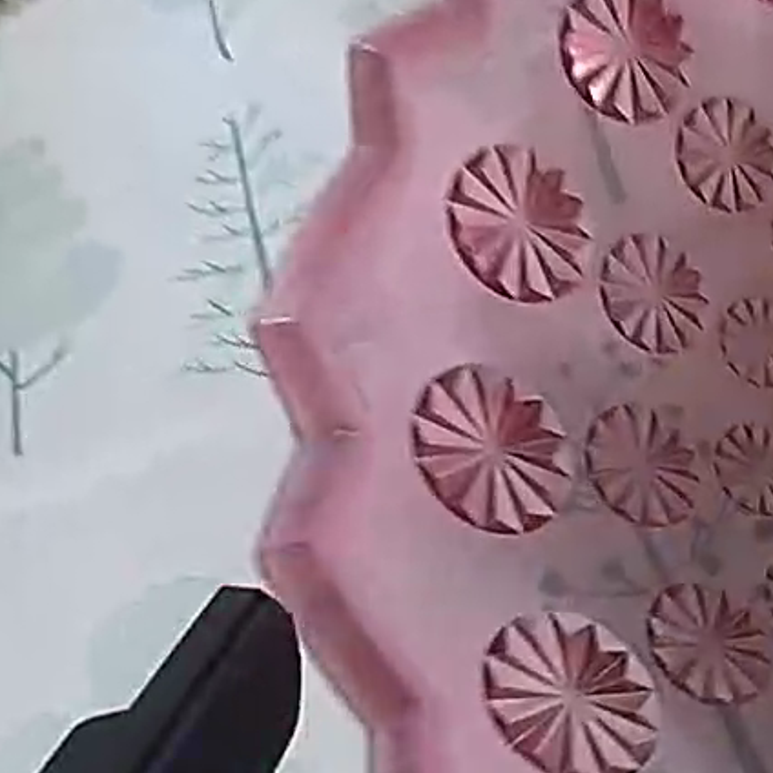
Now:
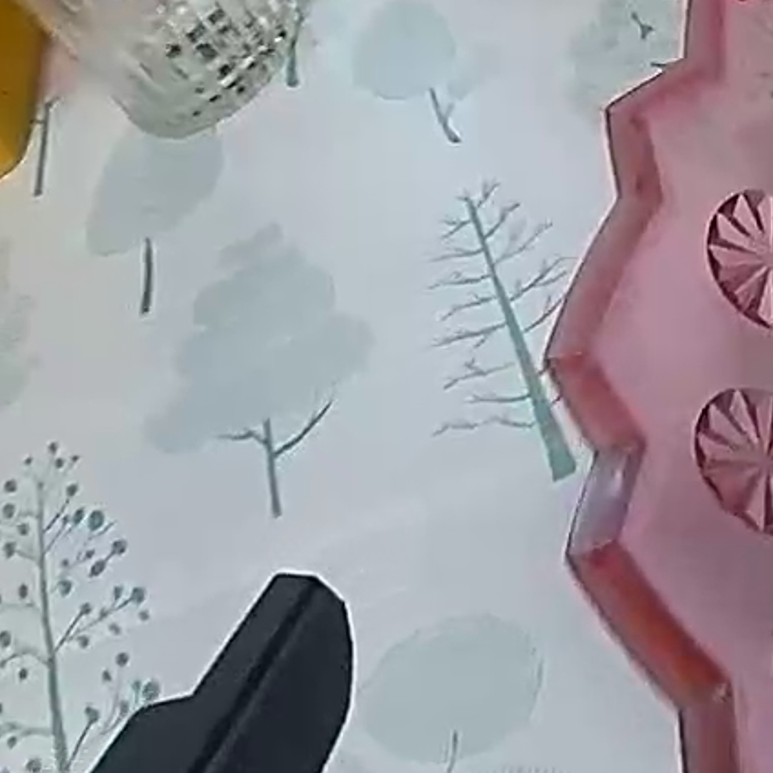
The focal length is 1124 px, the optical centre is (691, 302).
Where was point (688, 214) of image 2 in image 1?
[429, 168]
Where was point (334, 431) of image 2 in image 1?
[78, 366]
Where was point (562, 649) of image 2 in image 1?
hidden
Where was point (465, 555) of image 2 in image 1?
[198, 511]
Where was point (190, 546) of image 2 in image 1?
out of view
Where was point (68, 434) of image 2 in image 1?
out of view
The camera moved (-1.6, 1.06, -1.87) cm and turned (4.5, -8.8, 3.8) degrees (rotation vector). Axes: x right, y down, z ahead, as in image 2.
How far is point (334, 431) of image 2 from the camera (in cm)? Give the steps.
Same point in image 1: (78, 366)
Lens distortion: too large to triangulate
Depth ≈ 28.2 cm
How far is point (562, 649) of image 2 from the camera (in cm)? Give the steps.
Same point in image 1: hidden, so can't triangulate
Depth ≈ 23.6 cm
